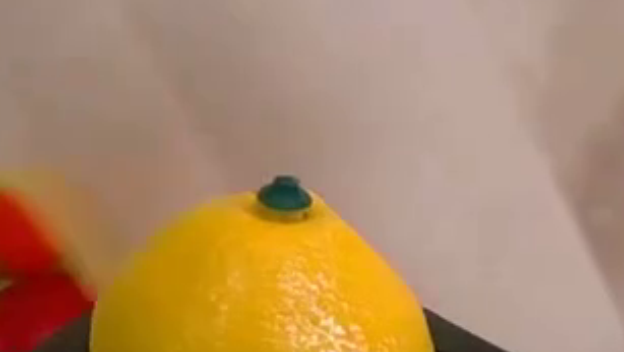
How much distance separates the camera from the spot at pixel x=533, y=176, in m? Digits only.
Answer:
0.234
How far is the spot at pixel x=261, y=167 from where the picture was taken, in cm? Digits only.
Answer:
21.9
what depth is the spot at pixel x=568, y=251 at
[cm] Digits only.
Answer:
24.1
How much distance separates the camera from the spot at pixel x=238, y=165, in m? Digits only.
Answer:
0.217
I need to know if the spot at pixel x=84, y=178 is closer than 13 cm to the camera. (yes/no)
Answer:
no
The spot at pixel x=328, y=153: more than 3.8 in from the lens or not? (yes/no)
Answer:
yes
